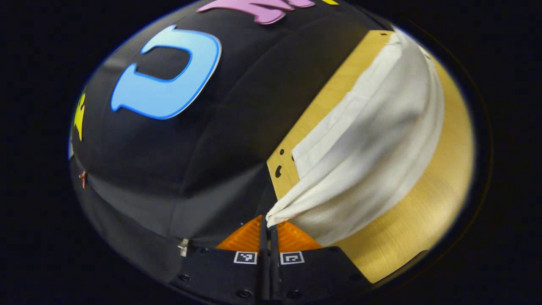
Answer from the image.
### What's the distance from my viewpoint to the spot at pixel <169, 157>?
Approximately 335 millimeters.

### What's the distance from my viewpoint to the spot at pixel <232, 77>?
Approximately 274 millimeters.

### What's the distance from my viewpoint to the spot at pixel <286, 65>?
Approximately 298 millimeters.

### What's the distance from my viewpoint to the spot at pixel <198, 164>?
Approximately 400 millimeters.

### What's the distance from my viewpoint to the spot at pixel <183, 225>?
Approximately 382 millimeters.

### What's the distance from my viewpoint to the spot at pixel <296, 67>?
Approximately 311 millimeters.

